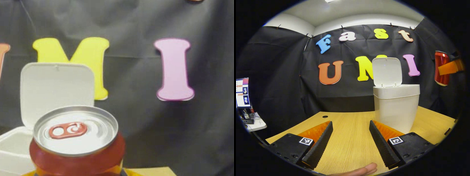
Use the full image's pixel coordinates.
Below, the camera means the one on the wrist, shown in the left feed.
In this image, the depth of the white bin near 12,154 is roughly 0.240m.
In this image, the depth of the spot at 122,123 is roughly 0.747m.
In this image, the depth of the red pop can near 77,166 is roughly 0.091m.
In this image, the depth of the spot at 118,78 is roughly 0.765m.
